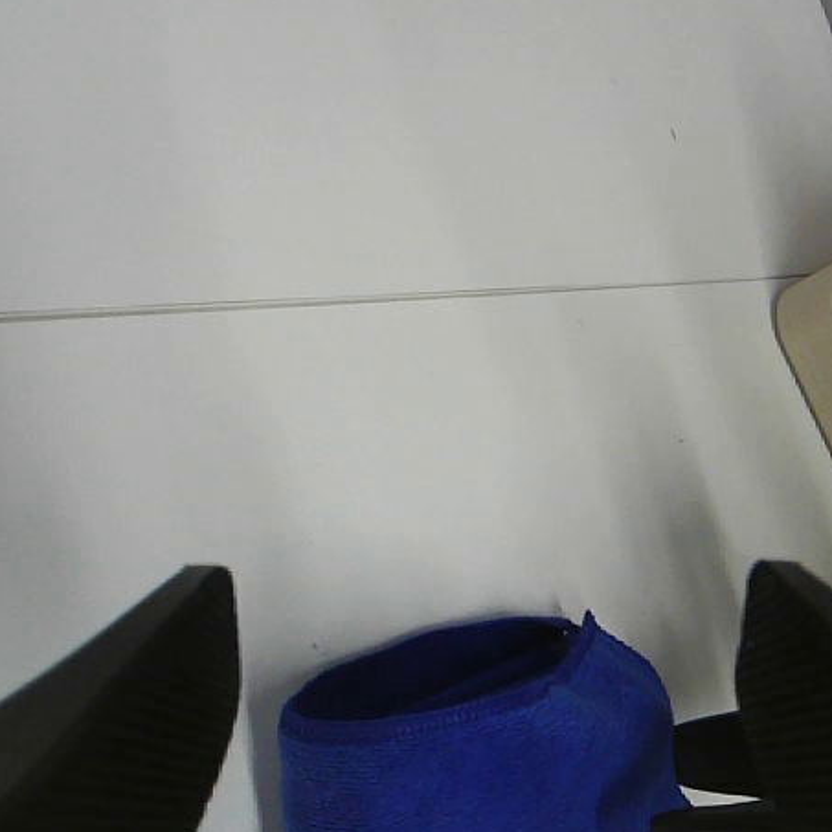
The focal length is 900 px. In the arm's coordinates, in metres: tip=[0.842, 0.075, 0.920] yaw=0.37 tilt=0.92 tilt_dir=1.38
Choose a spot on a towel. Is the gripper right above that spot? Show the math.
Towel: at (476, 742)
Going straight down, the gripper lands at: (91, 695)
Error right in the picture ~ 0.094 m
Error up in the picture ~ -0.013 m
Picture right, in the arm's axes = (cos(yaw), sin(yaw)) = (cos(0.37), sin(0.37)) = (0.932, 0.362)
Picture up, in the arm's axes = (-sin(yaw), cos(yaw)) = (-0.362, 0.932)
Move = error right * picture right + error up * picture up = 0.094 * (0.932, 0.362) + (-0.013) * (-0.362, 0.932) = (0.092, 0.022) m
Goal = tip + move = (0.842, 0.075) + (0.092, 0.022) = (0.934, 0.097) m
Distance to move = sqrt(0.092**2 + 0.022**2) = 0.095 m
Lined up (within 0.02 m)? 0.095 >= 0.02, so no
